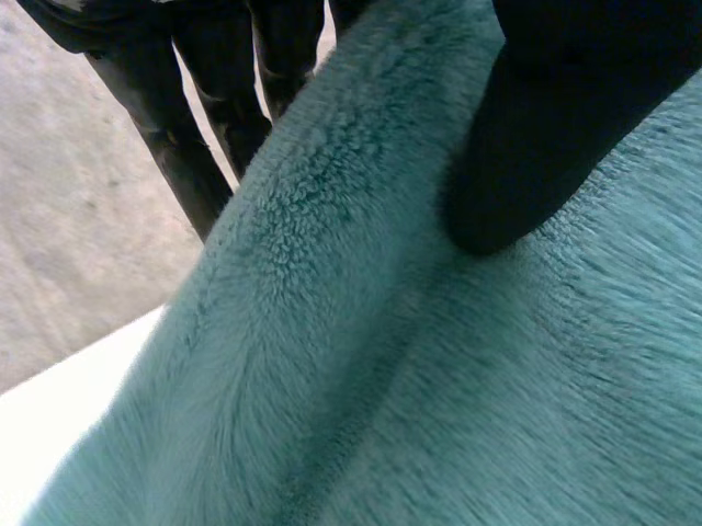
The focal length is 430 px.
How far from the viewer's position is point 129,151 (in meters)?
0.553

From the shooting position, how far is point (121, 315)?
1.766 feet

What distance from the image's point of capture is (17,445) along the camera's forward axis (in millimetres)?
337

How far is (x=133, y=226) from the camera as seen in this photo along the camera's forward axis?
0.554 metres

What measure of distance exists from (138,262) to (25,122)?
195 mm

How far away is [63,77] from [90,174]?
0.375 feet

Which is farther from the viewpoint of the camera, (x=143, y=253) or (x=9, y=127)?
(x=143, y=253)

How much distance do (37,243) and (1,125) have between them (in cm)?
12.9

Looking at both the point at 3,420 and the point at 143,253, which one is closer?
the point at 3,420

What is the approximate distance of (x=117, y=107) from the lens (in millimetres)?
544

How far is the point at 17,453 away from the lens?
326 millimetres

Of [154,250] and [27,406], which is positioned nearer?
[27,406]

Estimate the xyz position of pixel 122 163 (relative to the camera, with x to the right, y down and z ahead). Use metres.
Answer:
(-0.293, -0.131, 0.546)

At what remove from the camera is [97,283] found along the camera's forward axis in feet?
1.705

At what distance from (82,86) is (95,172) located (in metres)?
0.104

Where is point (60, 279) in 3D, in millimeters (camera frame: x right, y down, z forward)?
(-336, 15, 492)

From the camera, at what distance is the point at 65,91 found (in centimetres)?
50.1
